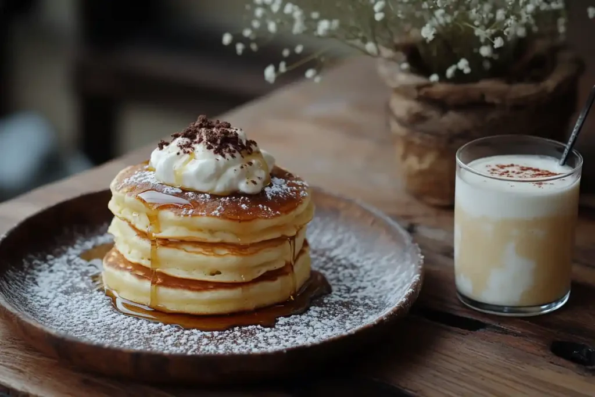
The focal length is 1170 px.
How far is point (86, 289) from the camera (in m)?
0.649
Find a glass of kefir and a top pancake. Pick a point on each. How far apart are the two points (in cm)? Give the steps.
Glass of kefir: pixel (515, 224), depth: about 62.3 cm
Top pancake: pixel (210, 207), depth: about 61.7 cm
Gap in the image plane: about 16.2 cm
Depth gap = 62.3 - 61.7 = 0.6 cm
Total distance = sqrt(gap in the image plane^2 + depth gap^2) = sqrt(16.2^2 + 0.6^2) = 16.2 cm
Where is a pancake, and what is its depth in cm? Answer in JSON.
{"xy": [200, 290], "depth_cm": 62.3}
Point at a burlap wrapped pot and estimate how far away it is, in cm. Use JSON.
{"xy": [469, 118], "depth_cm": 74.7}
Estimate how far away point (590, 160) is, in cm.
83.3
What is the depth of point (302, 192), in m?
0.650
